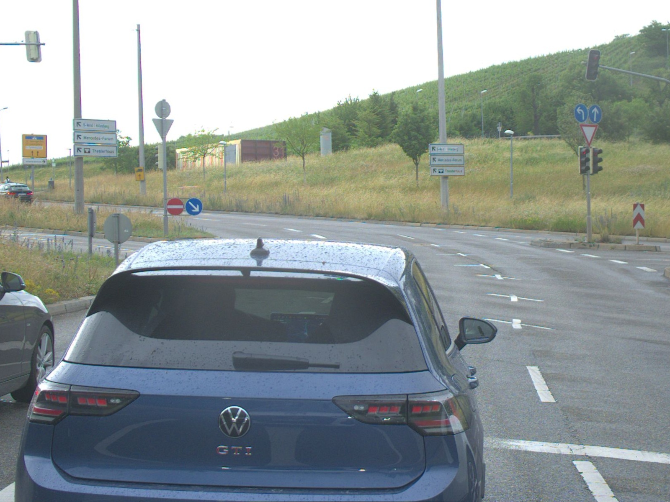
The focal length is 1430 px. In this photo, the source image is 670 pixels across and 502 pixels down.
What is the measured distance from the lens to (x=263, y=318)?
16.5ft

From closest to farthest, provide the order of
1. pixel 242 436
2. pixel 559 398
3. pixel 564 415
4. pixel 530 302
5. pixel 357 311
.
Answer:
pixel 242 436 < pixel 357 311 < pixel 564 415 < pixel 559 398 < pixel 530 302

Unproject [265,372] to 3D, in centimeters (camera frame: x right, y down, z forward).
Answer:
(-23, 41, 482)

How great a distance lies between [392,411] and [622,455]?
5.43 m

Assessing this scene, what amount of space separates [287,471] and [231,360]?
16.9 inches

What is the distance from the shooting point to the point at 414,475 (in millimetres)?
4811

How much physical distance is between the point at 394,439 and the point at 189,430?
0.68 meters

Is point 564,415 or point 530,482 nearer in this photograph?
point 530,482

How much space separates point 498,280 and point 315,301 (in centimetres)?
2487

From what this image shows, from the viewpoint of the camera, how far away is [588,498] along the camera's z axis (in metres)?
8.33

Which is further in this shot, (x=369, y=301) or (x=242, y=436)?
(x=369, y=301)

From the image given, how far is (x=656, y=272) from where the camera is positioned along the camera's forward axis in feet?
104

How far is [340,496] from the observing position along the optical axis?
15.6 ft

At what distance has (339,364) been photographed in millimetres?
4940

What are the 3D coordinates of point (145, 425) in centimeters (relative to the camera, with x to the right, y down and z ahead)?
(-63, 58, 479)

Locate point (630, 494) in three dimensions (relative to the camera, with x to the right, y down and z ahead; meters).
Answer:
(1.74, 1.42, 8.46)

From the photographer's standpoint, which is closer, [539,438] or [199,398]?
[199,398]

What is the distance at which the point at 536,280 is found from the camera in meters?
30.2

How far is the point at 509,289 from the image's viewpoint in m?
27.3

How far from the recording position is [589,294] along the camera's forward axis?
26423 millimetres

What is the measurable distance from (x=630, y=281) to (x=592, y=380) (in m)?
15.5

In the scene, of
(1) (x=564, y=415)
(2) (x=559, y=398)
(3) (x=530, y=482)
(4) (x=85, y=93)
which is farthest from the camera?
(4) (x=85, y=93)

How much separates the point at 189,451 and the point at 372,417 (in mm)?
622
